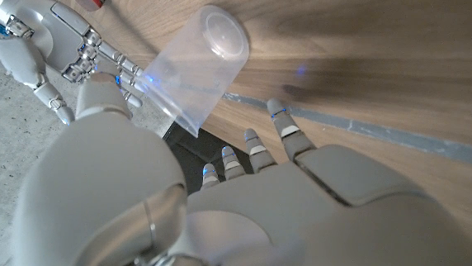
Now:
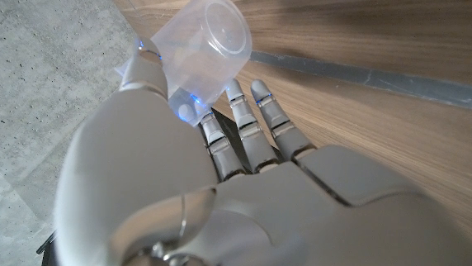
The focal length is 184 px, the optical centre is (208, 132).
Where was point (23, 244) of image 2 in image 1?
out of view
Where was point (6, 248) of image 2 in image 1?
out of view
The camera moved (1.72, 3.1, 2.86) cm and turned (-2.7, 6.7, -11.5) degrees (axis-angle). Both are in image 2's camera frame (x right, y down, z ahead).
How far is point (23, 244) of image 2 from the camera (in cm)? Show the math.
Match in image 1: out of view, so can't triangulate
Depth by eye ≈ 83.9 cm
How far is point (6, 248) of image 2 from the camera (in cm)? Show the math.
Match in image 1: out of view, so can't triangulate
Depth by eye ≈ 80.7 cm
